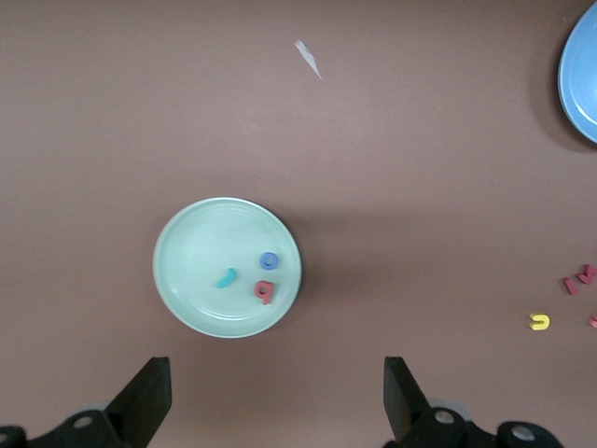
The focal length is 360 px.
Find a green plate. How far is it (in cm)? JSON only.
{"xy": [218, 235], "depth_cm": 49.7}
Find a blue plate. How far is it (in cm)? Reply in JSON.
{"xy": [576, 79], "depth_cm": 45.2}
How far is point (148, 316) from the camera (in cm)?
52.5
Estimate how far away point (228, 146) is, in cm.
48.0
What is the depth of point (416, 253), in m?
0.509
